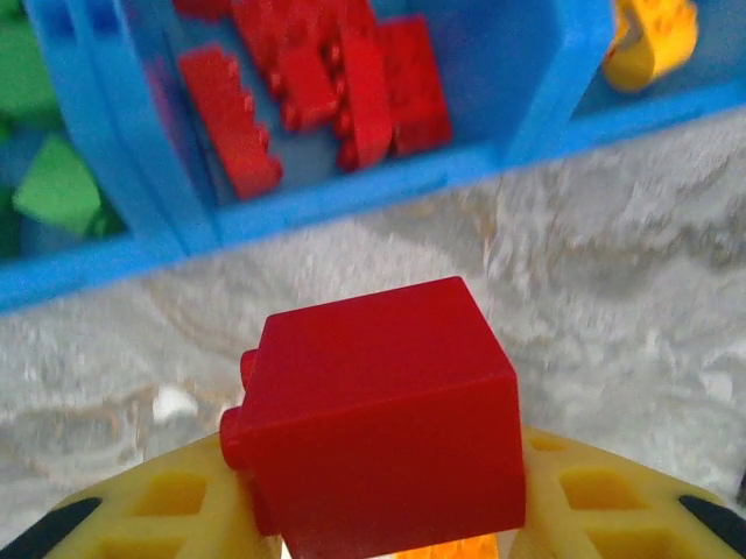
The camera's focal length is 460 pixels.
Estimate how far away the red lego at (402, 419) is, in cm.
6.8
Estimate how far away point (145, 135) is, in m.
0.124
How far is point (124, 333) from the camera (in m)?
0.227
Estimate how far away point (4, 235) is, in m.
0.199
